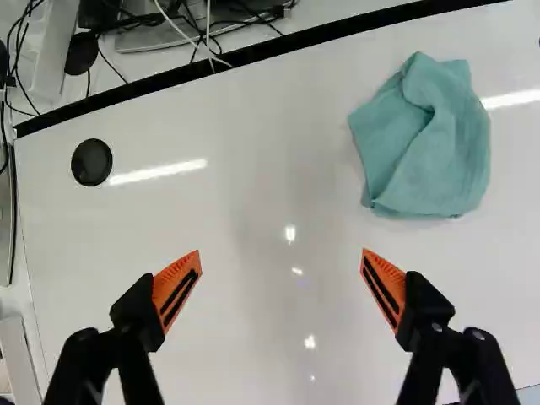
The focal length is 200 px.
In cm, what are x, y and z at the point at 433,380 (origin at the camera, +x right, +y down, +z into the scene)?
(6.5, 7.1, 8.1)

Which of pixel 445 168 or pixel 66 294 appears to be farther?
pixel 66 294

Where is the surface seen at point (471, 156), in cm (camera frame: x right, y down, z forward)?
(25.1, -6.8, 25.6)

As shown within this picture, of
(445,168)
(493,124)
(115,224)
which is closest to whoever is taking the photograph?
(445,168)

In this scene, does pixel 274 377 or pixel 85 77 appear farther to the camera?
pixel 85 77

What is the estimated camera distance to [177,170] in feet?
1.150

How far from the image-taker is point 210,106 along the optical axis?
34.8 centimetres

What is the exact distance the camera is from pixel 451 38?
30.7 centimetres

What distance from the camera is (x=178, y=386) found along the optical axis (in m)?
0.336

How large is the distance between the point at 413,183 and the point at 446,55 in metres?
0.230

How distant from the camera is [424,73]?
260 mm

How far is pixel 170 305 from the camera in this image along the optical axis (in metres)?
0.132

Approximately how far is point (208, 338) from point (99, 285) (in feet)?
0.736

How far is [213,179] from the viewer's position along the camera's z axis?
1.125 ft

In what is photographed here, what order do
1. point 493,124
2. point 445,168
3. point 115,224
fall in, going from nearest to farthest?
point 445,168
point 493,124
point 115,224

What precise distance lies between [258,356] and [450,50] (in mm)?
576

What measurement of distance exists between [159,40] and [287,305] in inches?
19.86

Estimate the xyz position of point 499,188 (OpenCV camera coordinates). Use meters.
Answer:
(0.330, -0.031, 0.291)

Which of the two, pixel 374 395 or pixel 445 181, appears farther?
pixel 374 395

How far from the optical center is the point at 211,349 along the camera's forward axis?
333 mm

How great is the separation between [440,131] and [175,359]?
1.734ft

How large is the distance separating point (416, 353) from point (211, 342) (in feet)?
1.101

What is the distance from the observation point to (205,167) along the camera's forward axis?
1.133 feet
